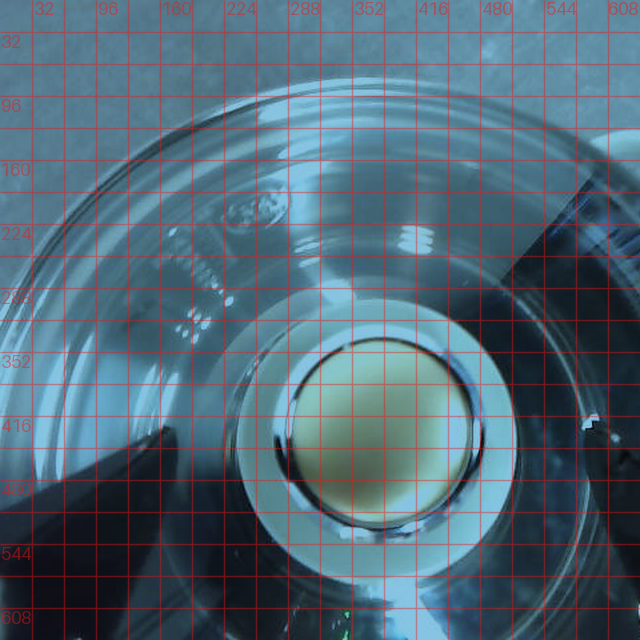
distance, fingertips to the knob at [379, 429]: 0.8 centimeters
